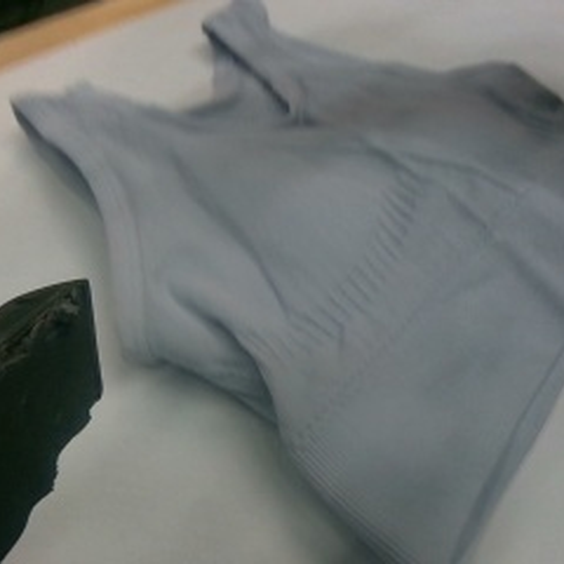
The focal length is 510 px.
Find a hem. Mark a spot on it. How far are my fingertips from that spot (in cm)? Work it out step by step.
Where the fingertips would meet: at (344, 316), depth ≈ 11.4 cm
Hem: at (461, 468), depth ≈ 17.2 cm
Ahead = object depth − fingertip depth = 17.2 − 11.4 = 5.8 cm
Right of the fingertips ≈ 4.5 cm
Down from the fingertips ≈ 5.5 cm
Distance = √(ahead² + right² + down²) = √(5.8² + 4.5² + 5.5²) = 9.2 cm
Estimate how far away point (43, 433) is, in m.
0.07
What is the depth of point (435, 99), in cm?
31.8
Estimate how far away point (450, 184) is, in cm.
22.1
